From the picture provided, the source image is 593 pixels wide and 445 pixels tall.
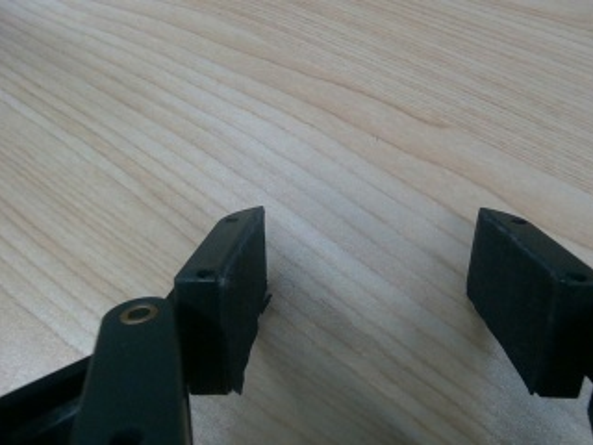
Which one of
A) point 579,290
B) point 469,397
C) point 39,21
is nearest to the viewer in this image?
point 579,290

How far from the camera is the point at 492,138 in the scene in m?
0.129

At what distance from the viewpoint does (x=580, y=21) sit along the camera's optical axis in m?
0.156

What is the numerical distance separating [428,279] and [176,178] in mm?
82

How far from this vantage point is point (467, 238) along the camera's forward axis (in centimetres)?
11.2

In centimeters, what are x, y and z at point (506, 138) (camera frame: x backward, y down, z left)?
(-12.8, -2.8, -7.0)

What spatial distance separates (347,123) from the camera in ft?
0.447

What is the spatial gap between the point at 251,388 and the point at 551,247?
73 mm

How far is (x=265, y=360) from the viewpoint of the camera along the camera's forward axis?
0.328ft

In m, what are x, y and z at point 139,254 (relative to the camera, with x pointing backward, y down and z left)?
(-0.117, 0.009, 0.044)

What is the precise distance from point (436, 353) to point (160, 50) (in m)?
0.147

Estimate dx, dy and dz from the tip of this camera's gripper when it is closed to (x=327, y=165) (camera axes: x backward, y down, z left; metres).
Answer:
(-0.017, -0.024, 0.008)

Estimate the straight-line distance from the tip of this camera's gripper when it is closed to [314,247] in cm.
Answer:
1.3

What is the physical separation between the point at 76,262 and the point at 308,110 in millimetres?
86

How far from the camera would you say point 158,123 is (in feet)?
0.467

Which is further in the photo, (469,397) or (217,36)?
(217,36)

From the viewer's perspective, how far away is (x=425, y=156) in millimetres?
127

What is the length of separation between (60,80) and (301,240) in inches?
4.48

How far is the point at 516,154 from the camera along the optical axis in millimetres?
125

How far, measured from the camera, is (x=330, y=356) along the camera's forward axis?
9.9cm

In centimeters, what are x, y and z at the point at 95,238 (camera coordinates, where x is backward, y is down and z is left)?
(-12.1, 0.5, 5.8)

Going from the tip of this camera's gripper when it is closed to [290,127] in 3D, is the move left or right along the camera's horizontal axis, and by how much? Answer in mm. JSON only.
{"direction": "left", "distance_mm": 20}

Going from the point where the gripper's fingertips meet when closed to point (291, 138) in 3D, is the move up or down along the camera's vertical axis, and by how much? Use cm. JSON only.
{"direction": "up", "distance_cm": 3.5}

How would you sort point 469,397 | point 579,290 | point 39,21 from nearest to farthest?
point 579,290
point 469,397
point 39,21

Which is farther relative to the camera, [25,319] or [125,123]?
[125,123]

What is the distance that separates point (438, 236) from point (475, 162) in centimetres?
3.1

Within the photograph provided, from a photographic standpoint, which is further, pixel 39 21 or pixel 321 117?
pixel 39 21
